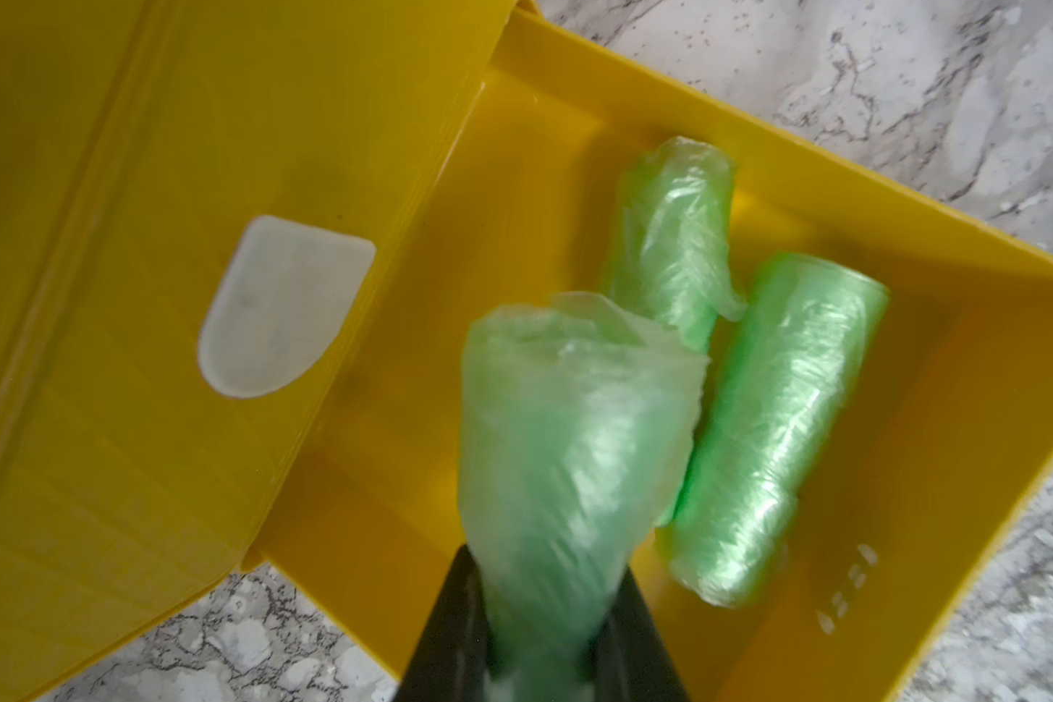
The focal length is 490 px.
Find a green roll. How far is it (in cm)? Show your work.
Location: (799, 346)
Edges: (696, 592), (833, 263)
Span in pixels = sqrt((833 - 696)^2 + (592 - 263)^2) = 356 px
Actual span ≈ 10.1 cm
Distance = focal length * actual span / span in pixels = 490 * 10.1 / 356 = 13.9 cm
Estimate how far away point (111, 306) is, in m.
0.08
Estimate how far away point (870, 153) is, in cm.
17.4
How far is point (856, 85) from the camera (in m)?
0.18
